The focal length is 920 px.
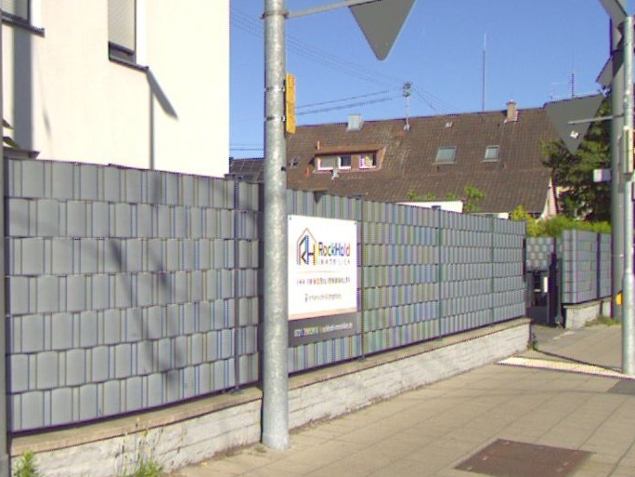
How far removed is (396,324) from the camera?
9657mm

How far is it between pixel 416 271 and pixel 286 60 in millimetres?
4092

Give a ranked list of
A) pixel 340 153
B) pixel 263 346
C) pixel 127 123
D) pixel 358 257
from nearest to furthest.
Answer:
pixel 263 346 → pixel 358 257 → pixel 127 123 → pixel 340 153

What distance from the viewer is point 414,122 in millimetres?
66250

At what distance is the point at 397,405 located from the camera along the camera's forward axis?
8.64 meters

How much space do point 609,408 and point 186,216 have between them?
16.3ft

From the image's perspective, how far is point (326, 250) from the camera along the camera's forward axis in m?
7.96

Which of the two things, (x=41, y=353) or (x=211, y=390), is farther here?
(x=211, y=390)

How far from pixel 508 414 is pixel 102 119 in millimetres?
7364

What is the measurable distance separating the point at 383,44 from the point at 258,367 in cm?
232

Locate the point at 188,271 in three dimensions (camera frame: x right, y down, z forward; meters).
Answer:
(-0.82, 0.20, 5.91)

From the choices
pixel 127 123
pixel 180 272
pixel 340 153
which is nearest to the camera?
pixel 180 272

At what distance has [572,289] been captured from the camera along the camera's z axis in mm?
19892

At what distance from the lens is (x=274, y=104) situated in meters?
6.66

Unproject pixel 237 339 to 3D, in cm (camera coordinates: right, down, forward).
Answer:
(-55, 68, 644)

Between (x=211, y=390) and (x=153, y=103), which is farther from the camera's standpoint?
(x=153, y=103)

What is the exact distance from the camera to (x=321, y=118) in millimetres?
69376

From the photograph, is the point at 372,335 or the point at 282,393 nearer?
the point at 282,393

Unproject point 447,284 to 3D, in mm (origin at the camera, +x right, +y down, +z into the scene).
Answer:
(1425, 508, 11297)

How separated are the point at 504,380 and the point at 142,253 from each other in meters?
6.34

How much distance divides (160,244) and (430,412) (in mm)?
3651

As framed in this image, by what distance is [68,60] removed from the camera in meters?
12.4

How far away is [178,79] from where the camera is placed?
15569mm
